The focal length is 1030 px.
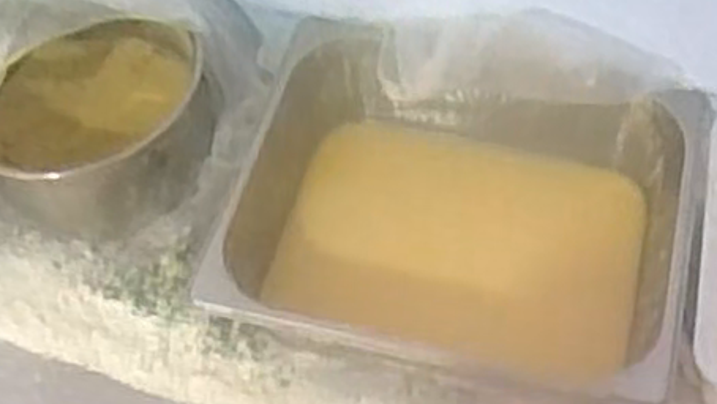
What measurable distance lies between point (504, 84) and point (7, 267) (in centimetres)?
41.1

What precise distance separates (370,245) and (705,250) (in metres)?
0.266

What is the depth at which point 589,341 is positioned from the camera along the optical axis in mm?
748

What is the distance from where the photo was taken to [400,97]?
0.770 meters

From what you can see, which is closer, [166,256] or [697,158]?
[697,158]

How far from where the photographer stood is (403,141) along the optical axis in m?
0.881

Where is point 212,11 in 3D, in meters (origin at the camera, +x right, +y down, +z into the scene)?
(-0.114, -0.151, 0.835)

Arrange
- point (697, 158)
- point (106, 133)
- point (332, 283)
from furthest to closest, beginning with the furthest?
point (106, 133) > point (332, 283) > point (697, 158)

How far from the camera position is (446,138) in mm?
881

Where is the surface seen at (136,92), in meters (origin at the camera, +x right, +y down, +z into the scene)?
(-0.189, -0.094, 0.910)

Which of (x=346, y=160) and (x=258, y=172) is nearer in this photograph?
(x=258, y=172)

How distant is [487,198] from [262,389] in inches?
9.59

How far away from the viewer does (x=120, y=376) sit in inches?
30.25

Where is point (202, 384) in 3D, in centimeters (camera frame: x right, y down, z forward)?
(-11.1, 13.2, 76.0)

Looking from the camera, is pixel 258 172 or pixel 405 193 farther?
pixel 405 193

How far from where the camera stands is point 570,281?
2.571 ft

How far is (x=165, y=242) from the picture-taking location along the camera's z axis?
0.824 metres

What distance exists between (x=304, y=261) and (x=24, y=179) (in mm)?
215

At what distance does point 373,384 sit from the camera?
0.757 m

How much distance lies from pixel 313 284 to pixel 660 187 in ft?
0.921

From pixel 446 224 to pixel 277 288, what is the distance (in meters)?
0.146

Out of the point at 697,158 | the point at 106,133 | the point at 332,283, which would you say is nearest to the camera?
the point at 697,158

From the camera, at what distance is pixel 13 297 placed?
2.672 ft
